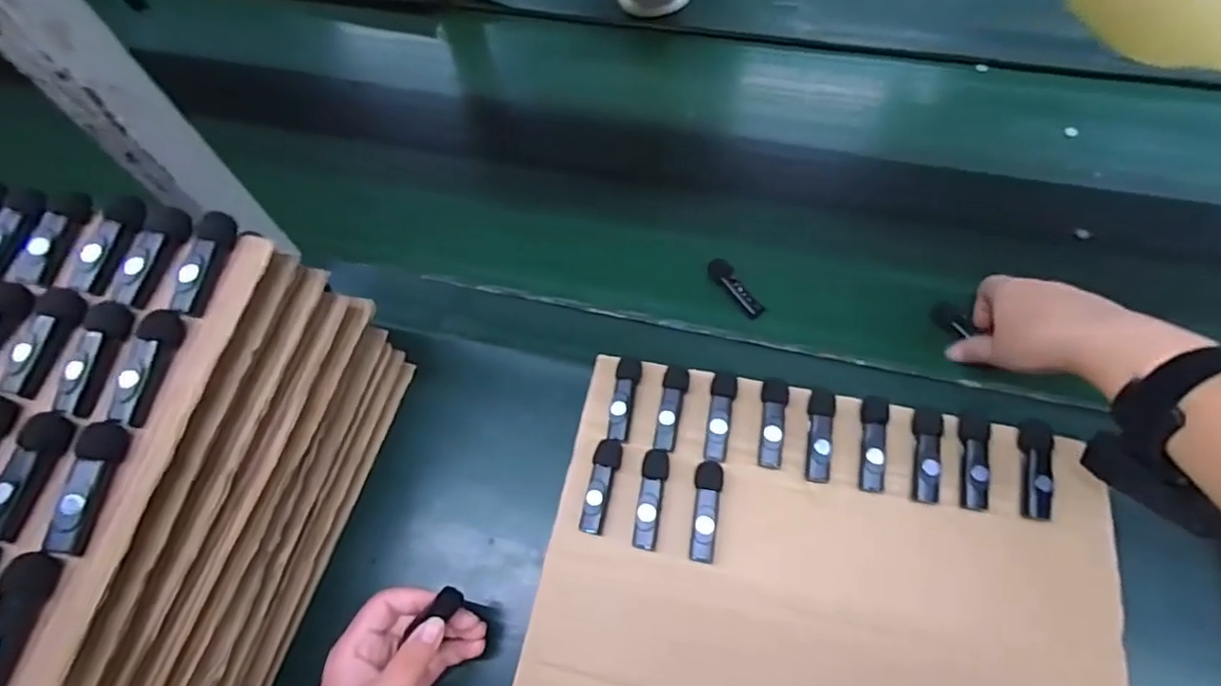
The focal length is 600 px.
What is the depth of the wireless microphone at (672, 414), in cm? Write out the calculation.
Opposite edges: (679, 366), (660, 449)
Real size parallel to the image plane ≈ 6.1 cm
Size in the image = √((679 - 660)² + (449 - 366)²) = 85 px
Distance from the camera = focal length × real size / size in the image = 600 × 6.1 / 85 = 43.1 cm
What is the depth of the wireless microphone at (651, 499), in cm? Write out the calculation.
Opposite edges: (658, 449), (643, 550)
Real size parallel to the image plane ≈ 6.9 cm
Size in the image = √((658 - 643)² + (550 - 449)²) = 102 px
Distance from the camera = focal length × real size / size in the image = 600 × 6.9 / 102 = 40.6 cm
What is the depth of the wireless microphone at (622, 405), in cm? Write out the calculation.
Opposite edges: (631, 358), (616, 440)
Real size parallel to the image plane ≈ 6.0 cm
Size in the image = √((631 - 616)² + (440 - 358)²) = 83 px
Distance from the camera = focal length × real size / size in the image = 600 × 6.0 / 83 = 43.4 cm
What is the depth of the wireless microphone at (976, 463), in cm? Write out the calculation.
Opposite edges: (974, 415), (974, 510)
Real size parallel to the image plane ≈ 6.3 cm
Size in the image = 510 - 415 = 95 px
Distance from the camera = focal length × real size / size in the image = 600 × 6.3 / 95 = 39.8 cm
